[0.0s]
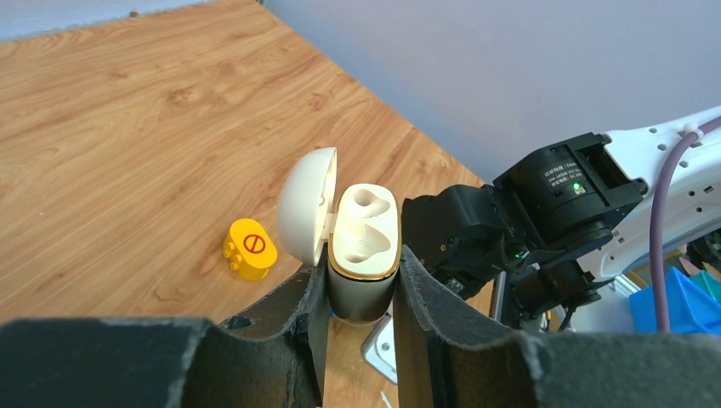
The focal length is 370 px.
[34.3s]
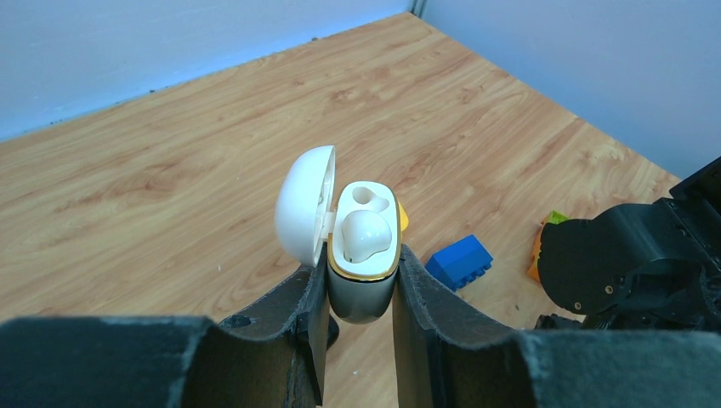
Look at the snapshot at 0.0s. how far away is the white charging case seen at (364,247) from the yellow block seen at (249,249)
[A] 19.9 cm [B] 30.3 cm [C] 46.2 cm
[B] 30.3 cm
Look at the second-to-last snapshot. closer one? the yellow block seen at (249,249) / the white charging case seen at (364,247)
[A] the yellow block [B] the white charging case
[B] the white charging case
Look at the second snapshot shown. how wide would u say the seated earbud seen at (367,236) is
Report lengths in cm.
1.5 cm
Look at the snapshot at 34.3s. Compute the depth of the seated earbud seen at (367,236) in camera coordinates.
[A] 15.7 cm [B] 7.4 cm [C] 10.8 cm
[C] 10.8 cm
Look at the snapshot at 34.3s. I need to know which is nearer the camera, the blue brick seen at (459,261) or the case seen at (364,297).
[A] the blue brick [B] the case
[B] the case
